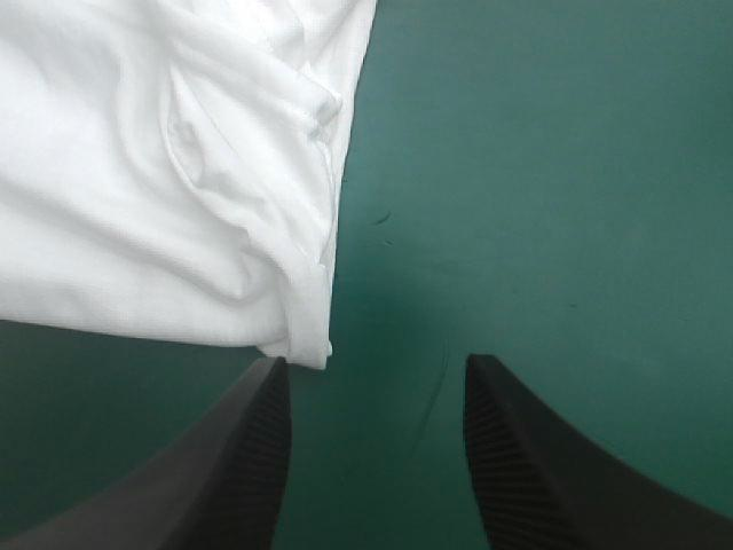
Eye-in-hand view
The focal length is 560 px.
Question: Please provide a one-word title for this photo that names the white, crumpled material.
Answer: Fabric

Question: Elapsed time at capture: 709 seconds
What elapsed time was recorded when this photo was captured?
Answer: 709 seconds

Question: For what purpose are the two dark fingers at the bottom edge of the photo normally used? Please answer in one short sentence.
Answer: They are normally used to grasp and hold objects.

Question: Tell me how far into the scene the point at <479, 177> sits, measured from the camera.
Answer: I'd say 243 mm.

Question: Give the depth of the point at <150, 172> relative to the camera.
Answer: Estimated at 221 mm.

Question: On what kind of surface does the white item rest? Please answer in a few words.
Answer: A smooth, dark green surface

